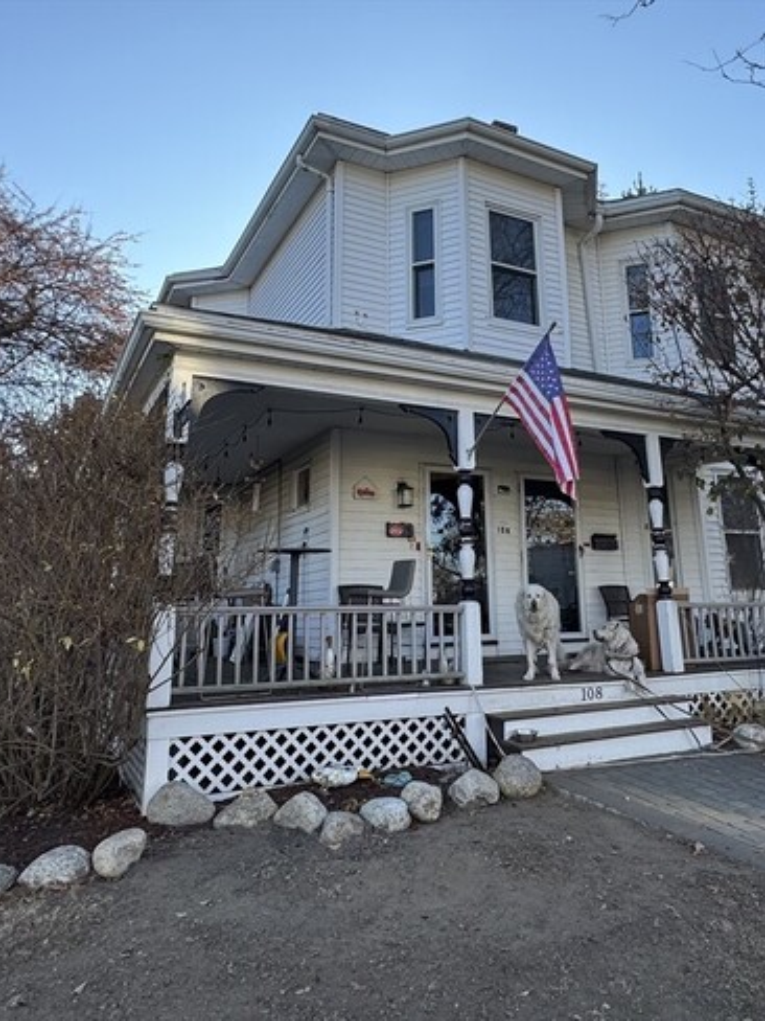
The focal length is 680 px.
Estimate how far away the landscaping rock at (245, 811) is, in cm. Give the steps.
Edge pixels: (212, 824), (274, 800)
Actual span ≈ 42.8 cm
Span in pixels = sqrt((274 - 212)^2 + (824 - 800)^2) = 66 px
Distance = focal length * actual span / span in pixels = 680 * 42.8 / 66 = 441.0 cm
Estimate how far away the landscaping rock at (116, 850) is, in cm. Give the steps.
Edge pixels: (95, 874), (145, 830)
Actual span ≈ 36.7 cm
Span in pixels = sqrt((145 - 95)^2 + (874 - 830)^2) = 67 px
Distance = focal length * actual span / span in pixels = 680 * 36.7 / 67 = 372.5 cm
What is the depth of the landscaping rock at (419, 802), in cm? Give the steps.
Edge pixels: (400, 796), (443, 796)
Actual span ≈ 28.8 cm
Span in pixels = 443 - 400 = 43 px
Distance = focal length * actual span / span in pixels = 680 * 28.8 / 43 = 455.4 cm
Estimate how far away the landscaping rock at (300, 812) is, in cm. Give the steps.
Edge pixels: (283, 804), (322, 824)
Actual span ≈ 28.5 cm
Span in pixels = sqrt((322 - 283)^2 + (824 - 804)^2) = 44 px
Distance = focal length * actual span / span in pixels = 680 * 28.5 / 44 = 440.5 cm
